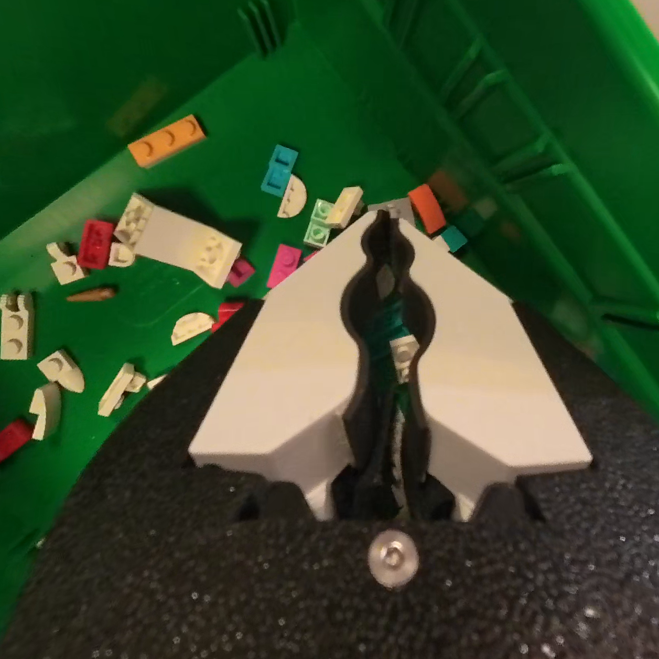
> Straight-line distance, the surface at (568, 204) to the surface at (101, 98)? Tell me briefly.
I get 129 millimetres.
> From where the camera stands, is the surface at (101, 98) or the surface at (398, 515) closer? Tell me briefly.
I'd say the surface at (101, 98).
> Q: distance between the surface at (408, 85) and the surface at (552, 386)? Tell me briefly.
roughly 87 millimetres
